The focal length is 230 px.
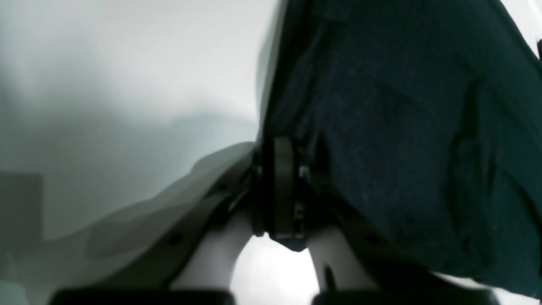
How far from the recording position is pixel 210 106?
111 mm

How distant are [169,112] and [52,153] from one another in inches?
1.78

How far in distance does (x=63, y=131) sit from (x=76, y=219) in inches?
1.37

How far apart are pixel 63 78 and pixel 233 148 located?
73 millimetres

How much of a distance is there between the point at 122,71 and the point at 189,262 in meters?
0.09

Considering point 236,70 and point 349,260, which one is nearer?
point 349,260

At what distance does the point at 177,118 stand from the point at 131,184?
34mm

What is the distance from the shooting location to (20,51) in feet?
0.28

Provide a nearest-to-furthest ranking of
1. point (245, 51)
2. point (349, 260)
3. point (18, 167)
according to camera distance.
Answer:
point (349, 260), point (18, 167), point (245, 51)

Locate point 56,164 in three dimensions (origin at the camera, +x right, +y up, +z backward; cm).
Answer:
(-8.5, -0.4, -8.8)

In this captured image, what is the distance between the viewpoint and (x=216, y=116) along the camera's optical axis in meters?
0.11

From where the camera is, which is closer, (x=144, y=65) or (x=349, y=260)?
(x=349, y=260)

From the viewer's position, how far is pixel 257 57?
4.77 inches

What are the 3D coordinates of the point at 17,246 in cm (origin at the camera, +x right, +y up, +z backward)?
(-9.6, -3.4, -8.3)

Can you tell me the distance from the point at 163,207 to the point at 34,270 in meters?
0.05

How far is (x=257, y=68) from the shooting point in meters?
0.12

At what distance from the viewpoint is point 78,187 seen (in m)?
0.09

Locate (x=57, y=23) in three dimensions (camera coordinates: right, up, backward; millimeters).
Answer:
(-86, 52, -89)

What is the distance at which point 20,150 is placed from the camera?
0.08 metres

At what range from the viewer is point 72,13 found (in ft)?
0.30

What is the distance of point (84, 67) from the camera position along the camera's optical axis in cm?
9.2

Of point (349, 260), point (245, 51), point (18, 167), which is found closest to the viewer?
point (349, 260)
